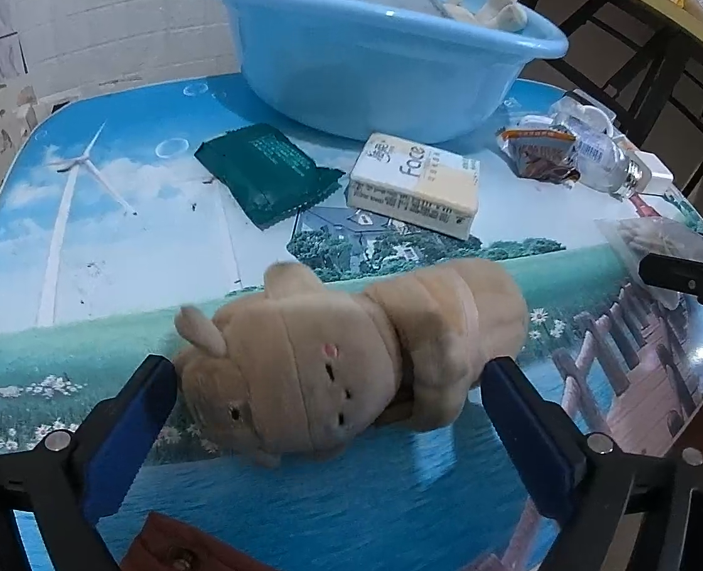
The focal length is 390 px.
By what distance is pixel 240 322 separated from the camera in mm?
101

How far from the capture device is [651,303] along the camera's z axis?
0.611 feet

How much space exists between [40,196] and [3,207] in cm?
2.9

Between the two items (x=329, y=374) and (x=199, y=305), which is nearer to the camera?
(x=329, y=374)

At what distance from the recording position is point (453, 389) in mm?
105

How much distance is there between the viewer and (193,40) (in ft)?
1.889

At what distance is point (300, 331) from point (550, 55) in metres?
0.182

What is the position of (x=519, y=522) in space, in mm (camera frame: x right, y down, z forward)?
(62, 87, 111)

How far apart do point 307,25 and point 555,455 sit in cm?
18.6

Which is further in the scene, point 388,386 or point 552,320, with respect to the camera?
point 552,320

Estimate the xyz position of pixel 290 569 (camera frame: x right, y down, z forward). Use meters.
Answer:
(-0.017, 0.089, 0.095)

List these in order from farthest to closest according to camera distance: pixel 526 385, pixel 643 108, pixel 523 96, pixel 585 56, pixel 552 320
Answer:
pixel 585 56, pixel 643 108, pixel 523 96, pixel 552 320, pixel 526 385

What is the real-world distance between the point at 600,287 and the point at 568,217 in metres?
0.056

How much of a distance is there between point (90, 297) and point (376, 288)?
12.1 centimetres

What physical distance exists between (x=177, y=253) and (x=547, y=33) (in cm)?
26.9

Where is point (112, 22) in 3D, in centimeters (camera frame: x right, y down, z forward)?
(-42.8, -46.7, 47.1)

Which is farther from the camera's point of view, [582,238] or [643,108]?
[643,108]

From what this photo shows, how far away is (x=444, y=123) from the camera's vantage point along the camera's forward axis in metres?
0.206

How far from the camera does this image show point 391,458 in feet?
0.401

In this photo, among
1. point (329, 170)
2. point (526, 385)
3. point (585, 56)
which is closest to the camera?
point (526, 385)

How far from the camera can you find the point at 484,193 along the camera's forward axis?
0.217m

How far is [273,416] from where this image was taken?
9.6 centimetres

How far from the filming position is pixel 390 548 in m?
0.103
